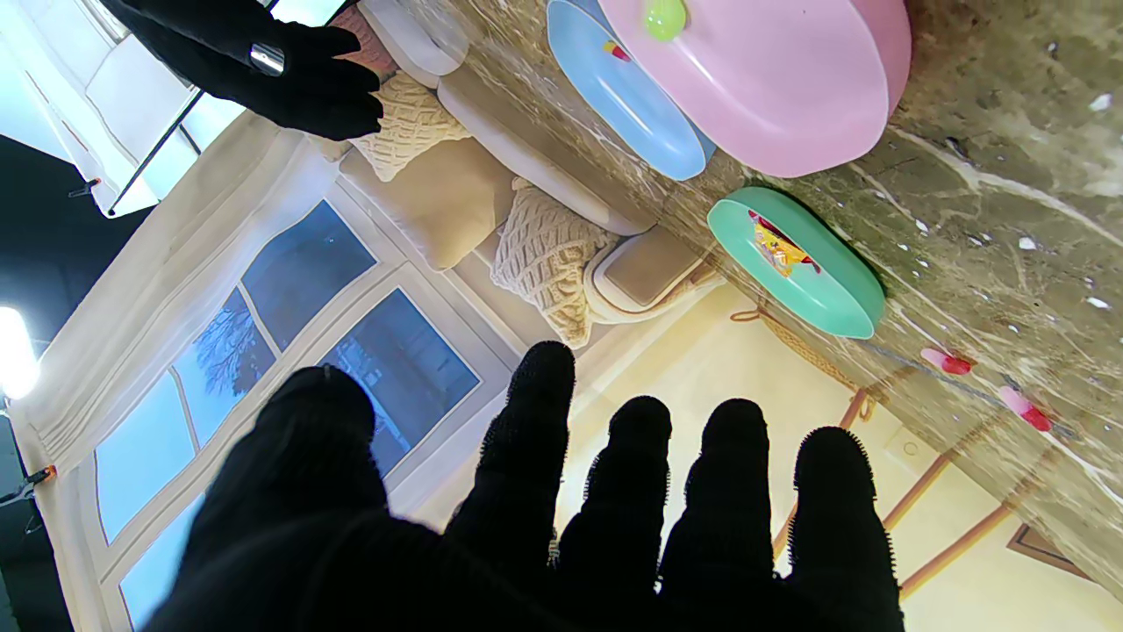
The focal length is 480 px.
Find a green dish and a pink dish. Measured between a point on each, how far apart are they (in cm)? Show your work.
Green dish: pixel (840, 292), depth ≈ 29.6 cm
Pink dish: pixel (782, 71), depth ≈ 18.9 cm
Offset across the image ≈ 11.6 cm
Depth offset = 29.6 - 18.9 = 10.7 cm
Straight-line distance = √(offset across the image² + depth offset²) = √(11.6² + 10.7²) = 15.8 cm
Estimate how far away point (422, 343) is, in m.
0.696
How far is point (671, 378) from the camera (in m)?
0.569
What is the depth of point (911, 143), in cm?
17.6
